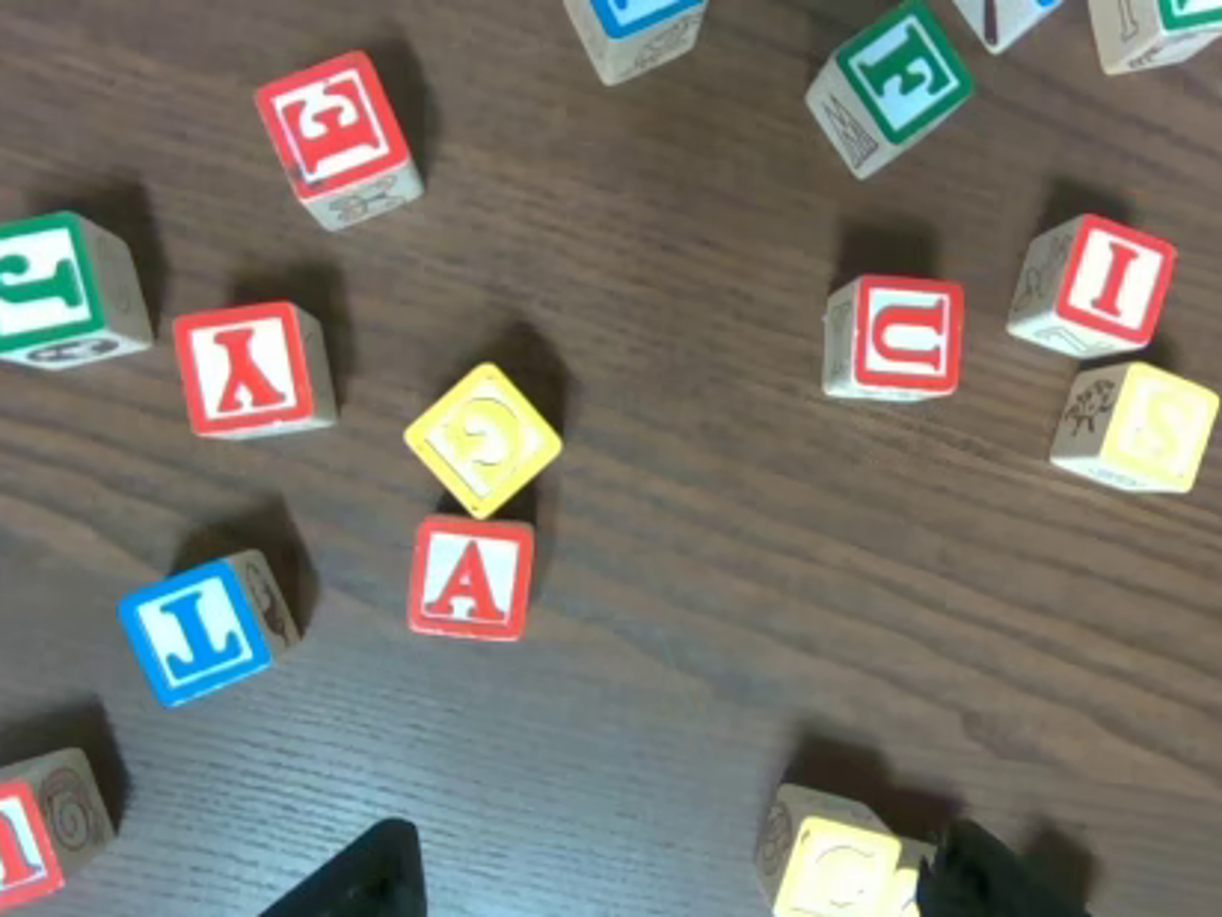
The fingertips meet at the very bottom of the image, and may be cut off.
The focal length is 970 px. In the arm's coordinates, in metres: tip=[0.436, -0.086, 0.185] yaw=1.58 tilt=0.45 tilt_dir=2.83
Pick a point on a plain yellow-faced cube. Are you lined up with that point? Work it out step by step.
Plain yellow-faced cube: pixel (479, 440)
Going straight down, the gripper lands at: (569, 627)
Error right in the picture ≈ -0.026 m
Error up in the picture ≈ 0.052 m
Picture right, in the arm's axes = (cos(yaw), sin(yaw)) = (cos(1.58), sin(1.58)) = (-0.009, 1.000)
Picture up, in the arm's axes = (-sin(yaw), cos(yaw)) = (-1.000, -0.009)
Move = error right × picture right + error up × picture up = -0.026 × (-0.009, 1.000) + 0.052 × (-1.000, -0.009) = (-0.052, -0.026) m
New position = tip + move = (0.436, -0.086) + (-0.052, -0.026) = (0.384, -0.112) m
Length of the move = √((-0.052)² + (-0.026)²) = 0.058 m
Lined up (within 0.02 m)? 0.058 ≥ 0.02, so no
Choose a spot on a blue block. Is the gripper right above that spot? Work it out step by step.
Blue block: pixel (191, 624)
Going straight down, the gripper lands at: (569, 627)
Error right in the picture ≈ -0.097 m
Error up in the picture ≈ 0.006 m
Picture right, in the arm's axes = (cos(yaw), sin(yaw)) = (cos(1.58), sin(1.58)) = (-0.009, 1.000)
Picture up, in the arm's axes = (-sin(yaw), cos(yaw)) = (-1.000, -0.009)
Move = error right × picture right + error up × picture up = -0.097 × (-0.009, 1.000) + 0.006 × (-1.000, -0.009) = (-0.005, -0.097) m
New position = tip + move = (0.436, -0.086) + (-0.005, -0.097) = (0.431, -0.183) m
Length of the move = √((-0.005)² + (-0.097)²) = 0.097 m
Lined up (within 0.02 m)? 0.097 ≥ 0.02, so no
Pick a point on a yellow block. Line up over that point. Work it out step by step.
Yellow block: pixel (1167, 405)
Going straight down, the gripper lands at: (569, 627)
Error right in the picture ≈ 0.166 m
Error up in the picture ≈ 0.065 m
Picture right, in the arm's axes = (cos(yaw), sin(yaw)) = (cos(1.58), sin(1.58)) = (-0.009, 1.000)
Picture up, in the arm's axes = (-sin(yaw), cos(yaw)) = (-1.000, -0.009)
Move = error right × picture right + error up × picture up = 0.166 × (-0.009, 1.000) + 0.065 × (-1.000, -0.009) = (-0.066, 0.165) m
New position = tip + move = (0.436, -0.086) + (-0.066, 0.165) = (0.370, 0.079) m
Length of the move = √((-0.066)² + 0.165²) = 0.178 m
Already lined up (within 0.02 m)? 0.178 ≥ 0.02, so no
